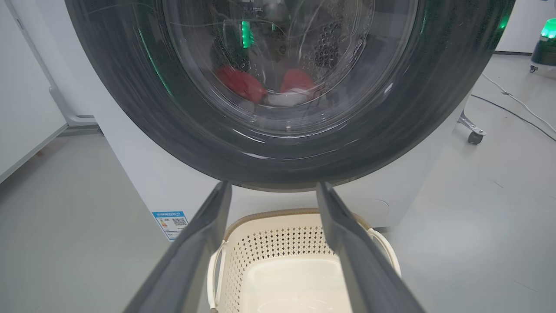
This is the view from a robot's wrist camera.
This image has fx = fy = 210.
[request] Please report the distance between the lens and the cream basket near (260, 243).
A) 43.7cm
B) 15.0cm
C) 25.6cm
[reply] A
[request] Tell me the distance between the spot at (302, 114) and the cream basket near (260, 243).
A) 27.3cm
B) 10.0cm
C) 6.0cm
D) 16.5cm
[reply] A
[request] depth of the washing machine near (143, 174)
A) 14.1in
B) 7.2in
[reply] A
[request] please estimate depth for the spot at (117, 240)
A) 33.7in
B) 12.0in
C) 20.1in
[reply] C
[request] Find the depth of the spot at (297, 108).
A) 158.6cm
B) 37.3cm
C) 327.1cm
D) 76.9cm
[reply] B
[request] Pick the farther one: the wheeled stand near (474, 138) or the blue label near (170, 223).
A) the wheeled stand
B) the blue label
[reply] A
